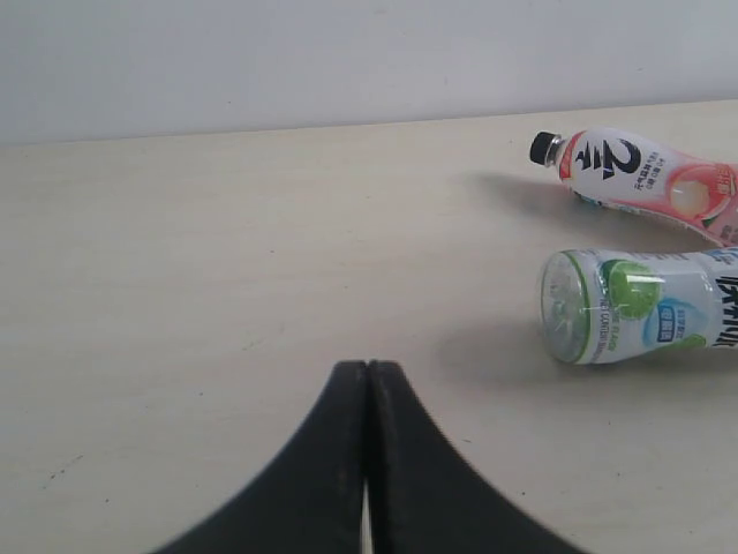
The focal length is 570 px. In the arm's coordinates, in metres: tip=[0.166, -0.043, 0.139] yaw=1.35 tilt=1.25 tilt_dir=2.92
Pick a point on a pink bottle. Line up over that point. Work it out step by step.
Pink bottle: pixel (645, 172)
Spot straight below the gripper: below the picture
Offset right in the picture ≈ 0.223 m
Offset up in the picture ≈ 0.330 m
Picture right, in the arm's axes = (cos(yaw), sin(yaw)) = (cos(1.35), sin(1.35)) = (0.219, 0.976)
Picture up, in the arm's axes = (-sin(yaw), cos(yaw)) = (-0.976, 0.219)
Move = offset right × picture right + offset up × picture up = 0.223 × (0.219, 0.976) + 0.330 × (-0.976, 0.219) = (-0.273, 0.290) m
New position = tip + move = (0.166, -0.043) + (-0.273, 0.290) = (-0.107, 0.247) m
Distance to move = √((-0.273)² + 0.290²) = 0.398 m
Lined up already (within 0.02 m)? 0.398 ≥ 0.02, so no
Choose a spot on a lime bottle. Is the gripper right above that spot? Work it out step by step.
Lime bottle: pixel (633, 306)
Spot straight below the gripper: below the picture
Offset right in the picture ≈ 0.143 m
Offset up in the picture ≈ 0.152 m
Picture right, in the arm's axes = (cos(yaw), sin(yaw)) = (cos(1.35), sin(1.35)) = (0.219, 0.976)
Picture up, in the arm's axes = (-sin(yaw), cos(yaw)) = (-0.976, 0.219)
Move = offset right × picture right + offset up × picture up = 0.143 × (0.219, 0.976) + 0.152 × (-0.976, 0.219) = (-0.117, 0.173) m
New position = tip + move = (0.166, -0.043) + (-0.117, 0.173) = (0.049, 0.130) m
Distance to move = √((-0.117)² + 0.173²) = 0.209 m
Lined up (within 0.02 m)? 0.209 ≥ 0.02, so no
